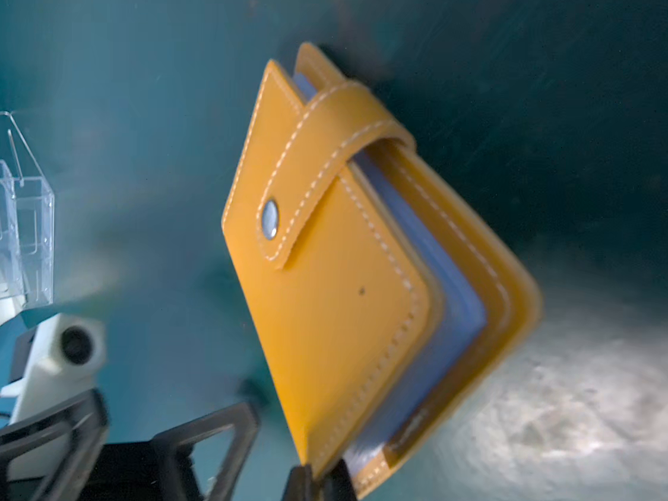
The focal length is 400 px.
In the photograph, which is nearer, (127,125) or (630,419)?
(630,419)

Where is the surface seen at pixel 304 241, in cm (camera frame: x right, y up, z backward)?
(-0.8, 0.2, -10.1)

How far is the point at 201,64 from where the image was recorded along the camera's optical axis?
0.554 feet

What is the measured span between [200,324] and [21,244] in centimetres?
30.8

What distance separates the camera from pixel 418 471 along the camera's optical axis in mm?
156

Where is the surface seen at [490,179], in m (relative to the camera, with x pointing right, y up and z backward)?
(0.040, 0.017, -0.109)

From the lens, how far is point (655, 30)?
0.08 meters

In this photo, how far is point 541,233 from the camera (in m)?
0.10

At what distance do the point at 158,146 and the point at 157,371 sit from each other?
17.9 cm

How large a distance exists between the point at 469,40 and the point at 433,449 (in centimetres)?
12.5

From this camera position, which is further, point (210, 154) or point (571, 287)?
point (210, 154)

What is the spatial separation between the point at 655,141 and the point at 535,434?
79 mm

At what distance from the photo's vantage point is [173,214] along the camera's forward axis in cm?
22.1

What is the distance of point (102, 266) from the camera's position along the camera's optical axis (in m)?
0.32

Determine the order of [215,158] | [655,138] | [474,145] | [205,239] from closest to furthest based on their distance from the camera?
[655,138] < [474,145] < [215,158] < [205,239]

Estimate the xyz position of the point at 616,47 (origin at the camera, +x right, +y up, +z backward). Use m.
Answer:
(0.057, 0.038, -0.086)

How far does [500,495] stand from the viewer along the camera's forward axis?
0.445 feet

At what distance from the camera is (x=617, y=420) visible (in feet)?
0.35

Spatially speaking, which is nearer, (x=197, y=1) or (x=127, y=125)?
(x=197, y=1)

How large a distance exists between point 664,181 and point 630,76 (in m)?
0.02

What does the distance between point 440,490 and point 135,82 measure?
0.753 feet

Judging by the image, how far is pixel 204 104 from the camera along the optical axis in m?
0.17

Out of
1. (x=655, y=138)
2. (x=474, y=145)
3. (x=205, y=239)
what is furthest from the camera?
(x=205, y=239)
